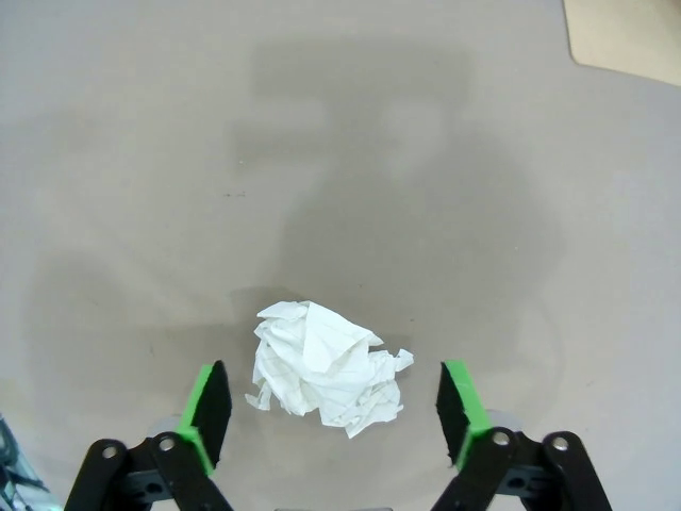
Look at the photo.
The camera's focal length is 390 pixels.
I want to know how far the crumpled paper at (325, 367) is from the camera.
Approx. 129 millimeters.
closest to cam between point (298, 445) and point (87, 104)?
Point (87, 104).
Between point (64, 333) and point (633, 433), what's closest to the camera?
Point (64, 333).
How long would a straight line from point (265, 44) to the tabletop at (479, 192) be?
Approx. 97 millimeters.
